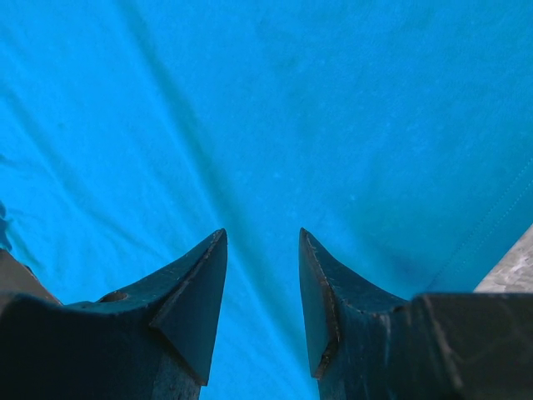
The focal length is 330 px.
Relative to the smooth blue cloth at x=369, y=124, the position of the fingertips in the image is lower.
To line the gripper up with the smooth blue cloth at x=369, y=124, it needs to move 6 cm to the right.
